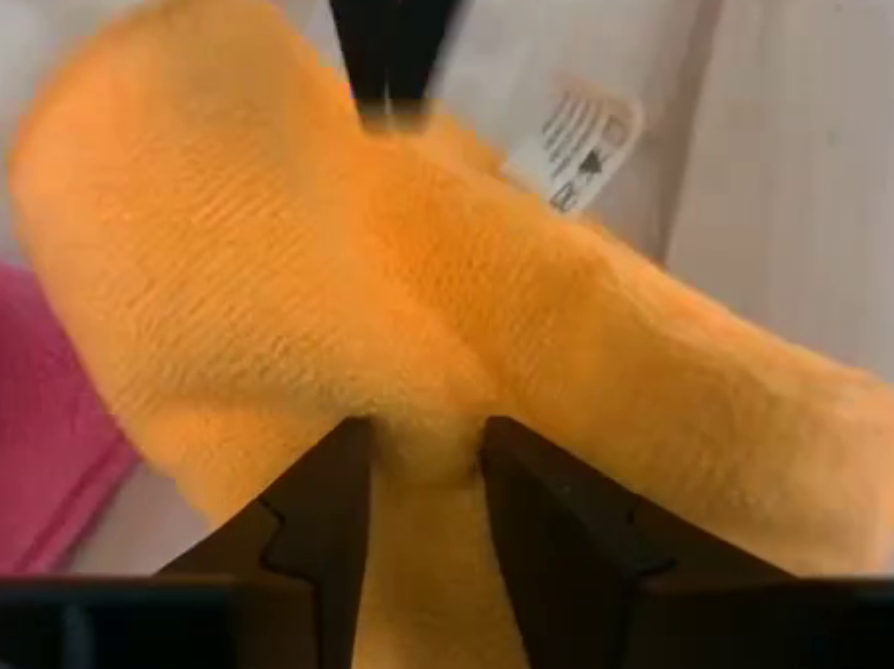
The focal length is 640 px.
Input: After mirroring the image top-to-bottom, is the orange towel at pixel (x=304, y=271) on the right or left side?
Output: Left
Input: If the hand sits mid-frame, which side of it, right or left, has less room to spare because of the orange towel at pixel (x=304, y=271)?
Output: Left
